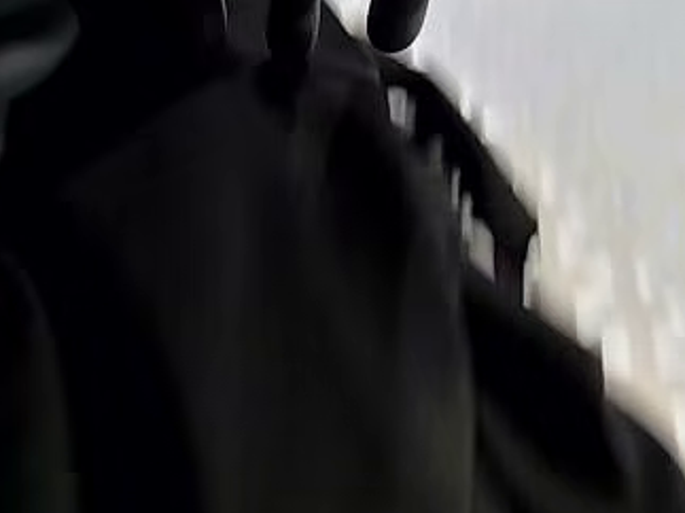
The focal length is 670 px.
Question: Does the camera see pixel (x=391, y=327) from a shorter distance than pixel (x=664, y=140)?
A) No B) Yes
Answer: B) Yes

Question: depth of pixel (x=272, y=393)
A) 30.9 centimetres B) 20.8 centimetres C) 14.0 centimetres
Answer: C) 14.0 centimetres

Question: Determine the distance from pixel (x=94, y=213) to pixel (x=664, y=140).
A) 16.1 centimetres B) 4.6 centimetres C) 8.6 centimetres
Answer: A) 16.1 centimetres

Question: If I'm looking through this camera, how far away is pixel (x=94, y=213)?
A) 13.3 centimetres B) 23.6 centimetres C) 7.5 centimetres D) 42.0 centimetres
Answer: A) 13.3 centimetres

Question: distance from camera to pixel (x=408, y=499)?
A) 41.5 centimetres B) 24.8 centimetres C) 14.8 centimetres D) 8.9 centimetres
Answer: C) 14.8 centimetres

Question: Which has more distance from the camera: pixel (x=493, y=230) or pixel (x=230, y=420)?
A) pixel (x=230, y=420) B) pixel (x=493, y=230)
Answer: B) pixel (x=493, y=230)

